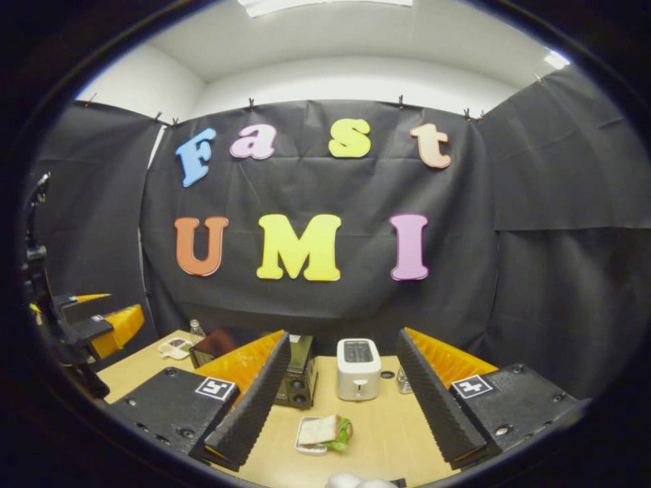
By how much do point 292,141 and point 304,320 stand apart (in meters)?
0.885

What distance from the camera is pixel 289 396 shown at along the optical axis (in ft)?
1.351

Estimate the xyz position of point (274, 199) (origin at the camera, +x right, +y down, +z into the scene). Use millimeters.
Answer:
(-216, -215, 893)

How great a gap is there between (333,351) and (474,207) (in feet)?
3.101

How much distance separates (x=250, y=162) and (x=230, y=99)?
576mm

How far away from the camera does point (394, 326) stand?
804 millimetres

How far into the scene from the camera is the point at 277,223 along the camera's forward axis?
35.01 inches

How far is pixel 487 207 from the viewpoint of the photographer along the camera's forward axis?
770mm

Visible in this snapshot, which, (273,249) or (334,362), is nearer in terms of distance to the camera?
(334,362)

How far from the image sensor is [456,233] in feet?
2.660

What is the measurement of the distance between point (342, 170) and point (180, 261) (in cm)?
89.7

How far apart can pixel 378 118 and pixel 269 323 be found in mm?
1175

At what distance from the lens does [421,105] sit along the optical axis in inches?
33.72

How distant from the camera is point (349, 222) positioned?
86.6 cm

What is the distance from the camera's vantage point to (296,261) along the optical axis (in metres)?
0.872

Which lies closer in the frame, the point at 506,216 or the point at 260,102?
the point at 506,216

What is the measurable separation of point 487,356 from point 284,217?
1.166m

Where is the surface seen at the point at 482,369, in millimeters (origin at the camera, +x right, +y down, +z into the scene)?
(80, 73, 70)

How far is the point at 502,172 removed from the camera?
2.233 ft

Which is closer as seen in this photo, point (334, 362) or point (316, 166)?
point (334, 362)

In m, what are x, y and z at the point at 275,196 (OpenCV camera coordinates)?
(-0.213, -0.228, 0.891)
